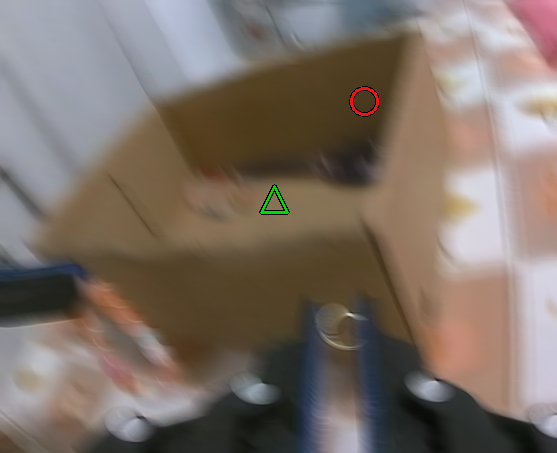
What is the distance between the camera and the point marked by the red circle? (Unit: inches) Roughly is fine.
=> 13 inches
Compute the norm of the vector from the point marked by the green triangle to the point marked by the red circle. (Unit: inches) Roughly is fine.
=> 5 inches
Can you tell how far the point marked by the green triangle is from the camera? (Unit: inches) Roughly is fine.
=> 15 inches
